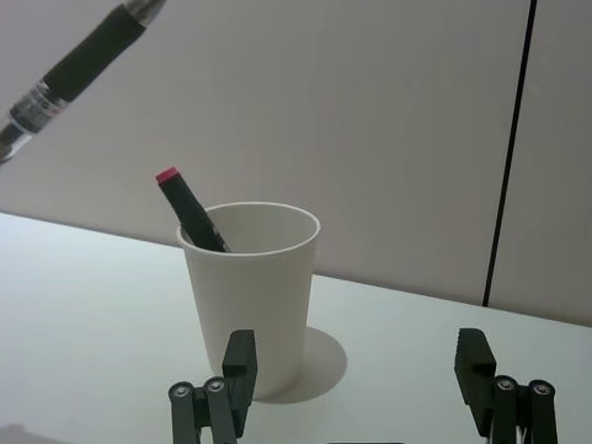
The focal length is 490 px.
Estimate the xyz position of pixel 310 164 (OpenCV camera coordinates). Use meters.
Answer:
(0.014, -0.054, 0.457)

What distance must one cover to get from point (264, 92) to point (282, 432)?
0.294m

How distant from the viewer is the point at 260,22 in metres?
0.428

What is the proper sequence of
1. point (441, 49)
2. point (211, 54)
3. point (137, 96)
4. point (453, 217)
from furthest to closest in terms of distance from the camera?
point (137, 96), point (211, 54), point (453, 217), point (441, 49)

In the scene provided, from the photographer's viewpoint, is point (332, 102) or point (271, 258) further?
point (332, 102)

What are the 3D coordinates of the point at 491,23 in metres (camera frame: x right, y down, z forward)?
(0.144, -0.146, 0.352)

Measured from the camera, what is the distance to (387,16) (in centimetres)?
38.1

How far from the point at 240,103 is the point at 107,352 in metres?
0.247

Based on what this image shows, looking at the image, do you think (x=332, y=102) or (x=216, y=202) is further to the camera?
(x=216, y=202)

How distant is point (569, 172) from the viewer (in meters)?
0.363

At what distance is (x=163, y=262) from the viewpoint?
52.5cm

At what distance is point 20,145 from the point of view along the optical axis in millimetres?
180

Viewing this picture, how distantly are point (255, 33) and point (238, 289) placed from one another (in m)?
0.257

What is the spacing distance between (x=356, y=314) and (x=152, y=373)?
17.4cm

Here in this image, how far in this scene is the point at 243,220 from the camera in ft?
1.122

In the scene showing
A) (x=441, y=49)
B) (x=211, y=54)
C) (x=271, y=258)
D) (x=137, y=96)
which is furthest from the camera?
(x=137, y=96)

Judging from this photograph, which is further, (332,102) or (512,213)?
(332,102)

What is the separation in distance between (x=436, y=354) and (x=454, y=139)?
17.4 cm

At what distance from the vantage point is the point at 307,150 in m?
0.453

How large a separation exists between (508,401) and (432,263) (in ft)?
1.018

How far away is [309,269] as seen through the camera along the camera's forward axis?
302 millimetres

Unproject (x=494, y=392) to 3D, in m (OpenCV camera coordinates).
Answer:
(0.060, 0.052, 0.140)

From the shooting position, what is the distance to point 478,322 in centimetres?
40.4
